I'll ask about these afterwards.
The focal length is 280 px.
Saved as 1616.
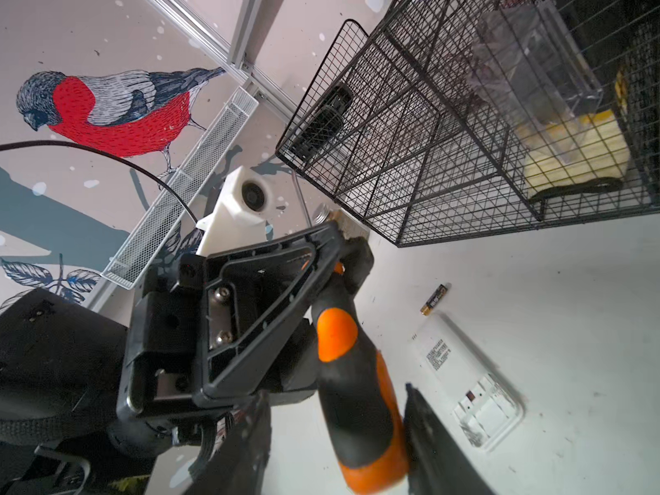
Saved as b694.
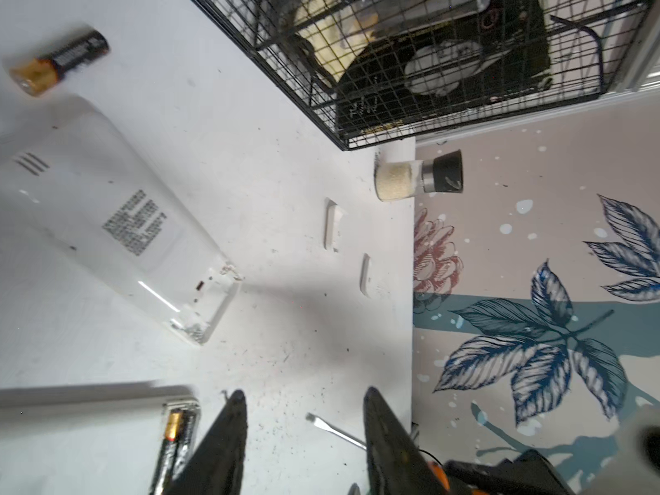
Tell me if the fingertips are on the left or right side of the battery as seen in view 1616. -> Left.
